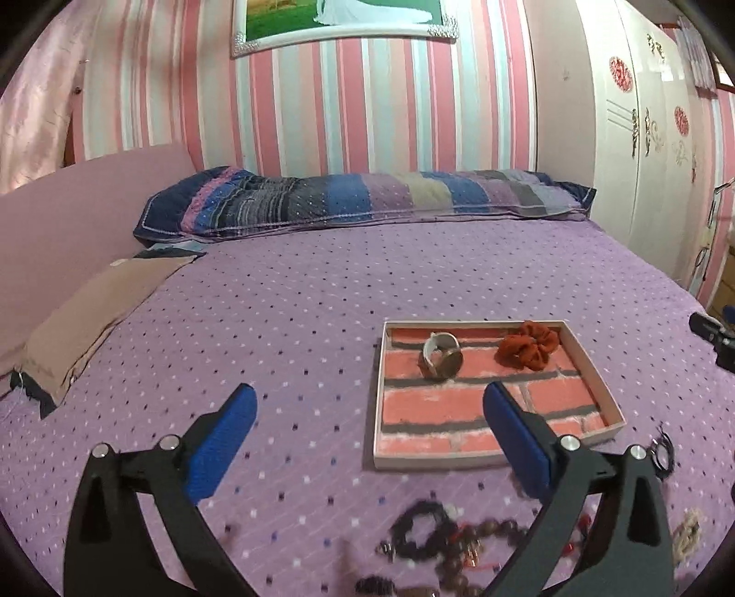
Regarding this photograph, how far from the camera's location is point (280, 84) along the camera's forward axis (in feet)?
4.14

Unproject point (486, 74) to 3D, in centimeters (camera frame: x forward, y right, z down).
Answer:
(121.5, 73.5, -140.6)

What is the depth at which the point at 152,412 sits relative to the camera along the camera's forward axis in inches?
12.77

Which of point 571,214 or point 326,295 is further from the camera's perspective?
point 571,214

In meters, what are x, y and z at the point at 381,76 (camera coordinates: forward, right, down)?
(1.261, 0.083, -1.311)

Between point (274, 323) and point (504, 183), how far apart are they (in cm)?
116.6

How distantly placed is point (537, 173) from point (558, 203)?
0.45 meters

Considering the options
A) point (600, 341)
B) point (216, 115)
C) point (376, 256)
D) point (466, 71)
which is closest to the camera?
point (600, 341)

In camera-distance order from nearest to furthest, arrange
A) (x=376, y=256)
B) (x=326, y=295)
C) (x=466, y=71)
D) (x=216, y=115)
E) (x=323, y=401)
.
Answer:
(x=323, y=401)
(x=326, y=295)
(x=376, y=256)
(x=466, y=71)
(x=216, y=115)

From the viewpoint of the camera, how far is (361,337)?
485 mm

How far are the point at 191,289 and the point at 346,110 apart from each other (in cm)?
133.3

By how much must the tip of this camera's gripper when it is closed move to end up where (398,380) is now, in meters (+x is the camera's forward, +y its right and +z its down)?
(0.260, 0.045, 0.078)

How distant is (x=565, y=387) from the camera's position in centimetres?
33.7

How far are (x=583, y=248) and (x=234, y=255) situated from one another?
1244 mm

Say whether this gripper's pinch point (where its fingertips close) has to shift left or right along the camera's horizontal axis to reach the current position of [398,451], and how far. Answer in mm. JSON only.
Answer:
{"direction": "right", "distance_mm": 36}

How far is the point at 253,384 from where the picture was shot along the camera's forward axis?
0.39 metres

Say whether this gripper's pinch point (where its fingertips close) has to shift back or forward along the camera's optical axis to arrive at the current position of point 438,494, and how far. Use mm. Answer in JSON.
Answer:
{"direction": "forward", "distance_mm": 109}

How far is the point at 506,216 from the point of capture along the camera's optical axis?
3.494 feet

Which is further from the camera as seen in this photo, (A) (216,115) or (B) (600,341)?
(A) (216,115)

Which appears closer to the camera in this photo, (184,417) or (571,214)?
(184,417)

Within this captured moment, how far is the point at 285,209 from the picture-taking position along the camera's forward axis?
105.2cm

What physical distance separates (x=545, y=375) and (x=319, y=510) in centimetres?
36.6

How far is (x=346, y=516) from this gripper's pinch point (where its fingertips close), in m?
0.20

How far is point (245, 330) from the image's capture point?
517 millimetres

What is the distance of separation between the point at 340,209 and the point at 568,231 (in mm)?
967

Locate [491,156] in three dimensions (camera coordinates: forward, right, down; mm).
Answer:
(1505, 785, -921)

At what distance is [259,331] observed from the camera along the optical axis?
515mm
